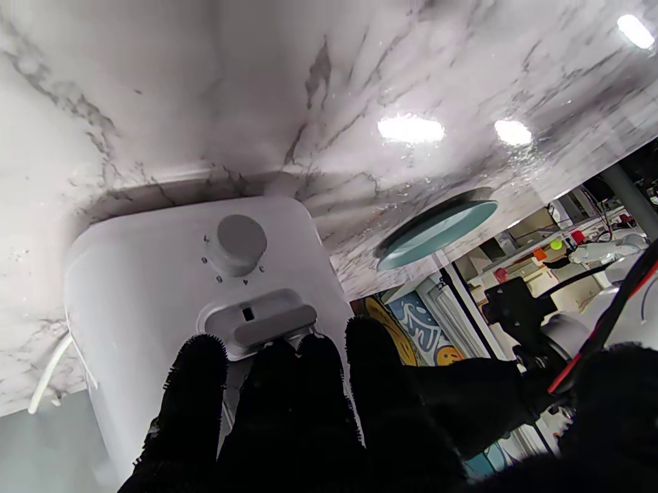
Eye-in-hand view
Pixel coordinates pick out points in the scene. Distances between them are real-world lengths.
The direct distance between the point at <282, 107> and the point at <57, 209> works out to 113mm.
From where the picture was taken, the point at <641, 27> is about 268mm away.
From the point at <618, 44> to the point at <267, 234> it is 295mm.
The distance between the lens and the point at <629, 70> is 335mm.
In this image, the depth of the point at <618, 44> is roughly 276mm.
